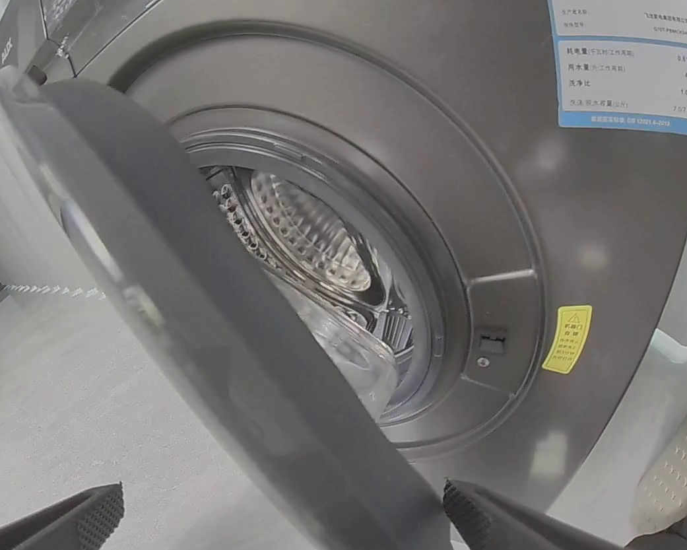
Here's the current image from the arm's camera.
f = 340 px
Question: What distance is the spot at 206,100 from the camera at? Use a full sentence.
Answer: As far as I can tell, the spot at 206,100 is 201 millimetres from the camera.

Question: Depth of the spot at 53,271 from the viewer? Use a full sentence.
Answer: From the viewpoint of this photo, the spot at 53,271 is 1720 millimetres away.

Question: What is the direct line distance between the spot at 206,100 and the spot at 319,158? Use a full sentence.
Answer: The distance of the spot at 206,100 from the spot at 319,158 is about 85 millimetres.

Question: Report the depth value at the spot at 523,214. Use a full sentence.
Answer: As far as I can tell, the spot at 523,214 is 169 millimetres from the camera.

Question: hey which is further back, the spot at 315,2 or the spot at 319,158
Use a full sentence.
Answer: For the spot at 315,2 versus the spot at 319,158, the deeper object is the spot at 319,158.

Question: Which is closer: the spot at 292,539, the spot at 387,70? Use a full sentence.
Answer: When the spot at 292,539 and the spot at 387,70 are compared by distance to the camera, the closer is the spot at 387,70.

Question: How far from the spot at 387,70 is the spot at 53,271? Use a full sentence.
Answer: distance from the spot at 53,271 to the spot at 387,70 is roughly 2430 millimetres

